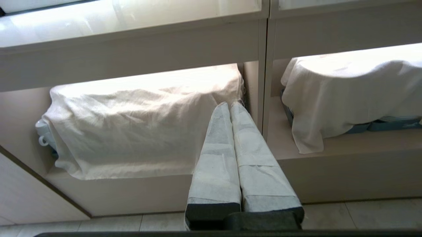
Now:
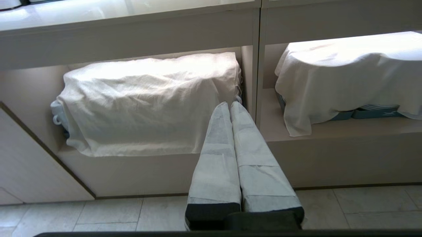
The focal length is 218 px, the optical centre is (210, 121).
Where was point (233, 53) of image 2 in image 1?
[235, 64]
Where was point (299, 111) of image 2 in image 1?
[309, 125]
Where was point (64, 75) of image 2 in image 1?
[51, 90]
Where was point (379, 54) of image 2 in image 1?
[401, 62]
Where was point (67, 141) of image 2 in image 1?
[56, 162]
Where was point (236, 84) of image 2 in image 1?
[238, 98]
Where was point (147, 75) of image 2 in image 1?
[140, 89]
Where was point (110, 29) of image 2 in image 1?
[91, 47]
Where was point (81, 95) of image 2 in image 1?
[69, 113]
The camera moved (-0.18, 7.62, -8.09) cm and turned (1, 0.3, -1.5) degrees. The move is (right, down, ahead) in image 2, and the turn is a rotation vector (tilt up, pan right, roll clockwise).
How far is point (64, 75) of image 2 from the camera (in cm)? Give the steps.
Same point in image 1: (51, 90)
Lens distortion: small
Without the rotation = (51, 90) rotated by (-1, -0.3, 1.5) degrees = (50, 90)
Shift in y = 90 − 75 = 15 px
Pixels from centre = 90 − 121 = -31 px
Depth = (focal length × move down − pixels from centre × move ahead) ÷ shift = (218 × 7.62 − (-31) × (-8.09)) ÷ 15 = (1661.16 − 250.79) ÷ 15 = 1410.37 ÷ 15 = 94.0 cm
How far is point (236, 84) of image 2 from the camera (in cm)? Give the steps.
Same point in image 1: (238, 98)
Lens distortion: small
Without the rotation = (238, 98) rotated by (-1, -0.3, 1.5) degrees = (237, 103)
Shift in y = 103 − 84 = 19 px
Pixels from centre = 103 − 121 = -18 px
Depth = (focal length × move down − pixels from centre × move ahead) ÷ shift = (218 × 7.62 − (-18) × (-8.09)) ÷ 19 = (1661.16 − 145.62) ÷ 19 = 1515.54 ÷ 19 = 79.8 cm
